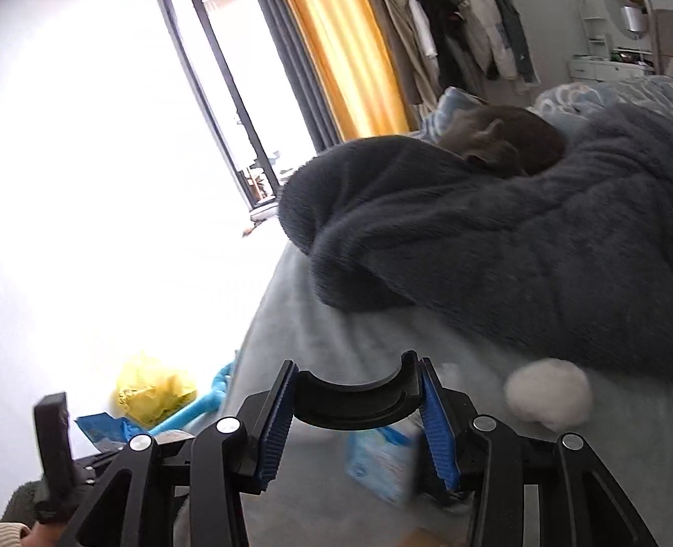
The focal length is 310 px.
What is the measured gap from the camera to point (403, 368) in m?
0.110

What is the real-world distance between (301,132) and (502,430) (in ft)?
7.841

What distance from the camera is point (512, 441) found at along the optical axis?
0.200 feet

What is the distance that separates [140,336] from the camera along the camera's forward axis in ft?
3.656

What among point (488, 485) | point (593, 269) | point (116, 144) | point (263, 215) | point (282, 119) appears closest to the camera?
point (488, 485)

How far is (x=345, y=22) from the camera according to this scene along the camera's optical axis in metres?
1.386

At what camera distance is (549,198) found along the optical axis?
0.829ft

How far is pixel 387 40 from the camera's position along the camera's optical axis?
4.436ft

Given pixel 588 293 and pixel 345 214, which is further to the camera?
pixel 345 214

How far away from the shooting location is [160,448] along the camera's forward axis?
2.67 inches

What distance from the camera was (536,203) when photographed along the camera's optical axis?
0.260 meters

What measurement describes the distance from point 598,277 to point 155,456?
0.288 m

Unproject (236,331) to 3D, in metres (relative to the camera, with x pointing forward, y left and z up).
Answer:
(1.232, 0.423, -0.240)

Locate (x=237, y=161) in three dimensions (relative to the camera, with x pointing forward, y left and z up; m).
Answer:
(2.241, 0.791, 0.879)

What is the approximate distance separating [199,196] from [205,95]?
0.874 metres

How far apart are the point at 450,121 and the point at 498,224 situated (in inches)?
14.74

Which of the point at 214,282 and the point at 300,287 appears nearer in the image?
the point at 300,287

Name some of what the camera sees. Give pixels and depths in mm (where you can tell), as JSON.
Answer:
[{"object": "curtain", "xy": [337, 42], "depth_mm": 1433}, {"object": "cream ribbed knit cuff", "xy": [1, 545]}]
